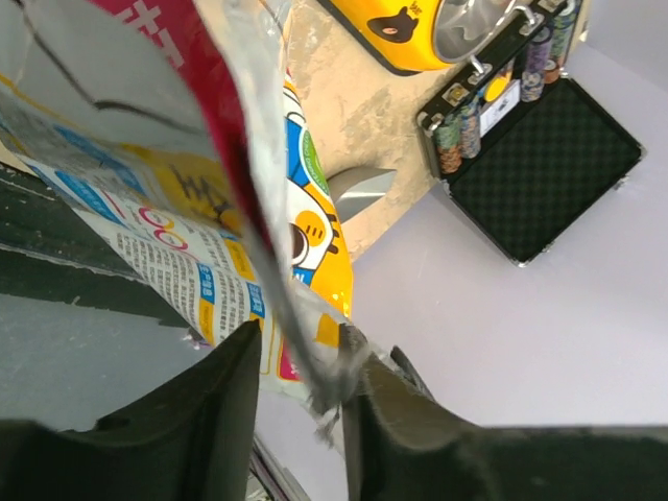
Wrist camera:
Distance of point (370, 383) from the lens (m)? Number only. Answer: 0.093
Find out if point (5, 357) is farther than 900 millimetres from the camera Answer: nope
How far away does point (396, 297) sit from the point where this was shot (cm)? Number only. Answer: 90.2
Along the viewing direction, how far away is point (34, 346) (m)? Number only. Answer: 0.451
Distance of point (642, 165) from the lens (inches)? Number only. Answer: 32.6
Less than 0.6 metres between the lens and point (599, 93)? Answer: nope
